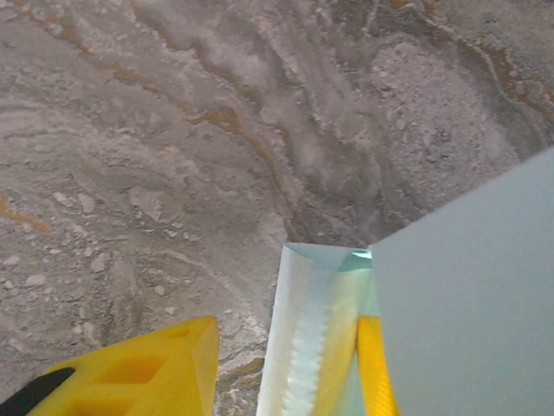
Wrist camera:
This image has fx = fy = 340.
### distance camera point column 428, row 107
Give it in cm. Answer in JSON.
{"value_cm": 13.0}

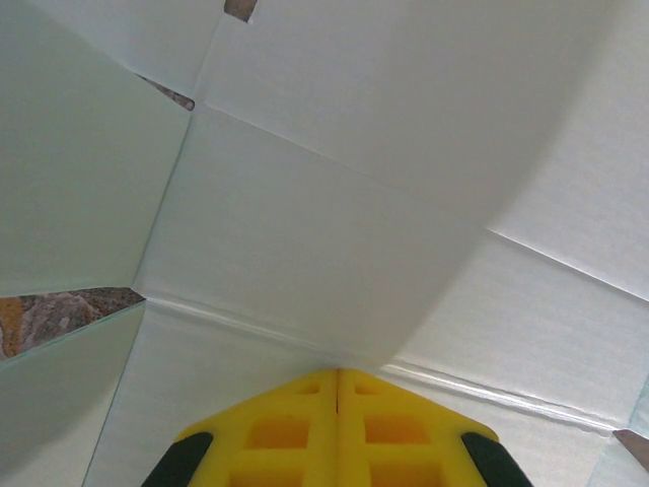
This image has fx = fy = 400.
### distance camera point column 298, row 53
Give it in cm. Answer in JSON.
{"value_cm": 8.0}

